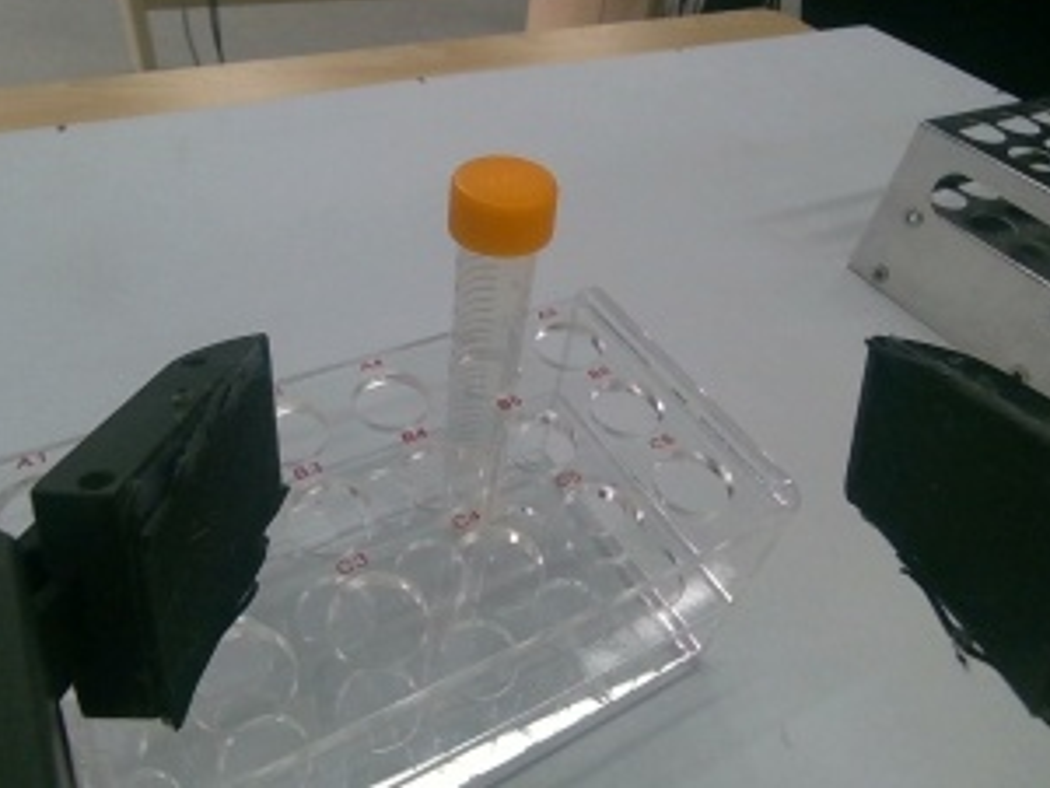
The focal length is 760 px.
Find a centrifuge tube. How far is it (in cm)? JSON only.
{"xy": [505, 187], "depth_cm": 14.4}
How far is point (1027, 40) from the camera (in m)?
1.06
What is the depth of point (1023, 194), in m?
0.28
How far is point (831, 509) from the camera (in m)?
0.25
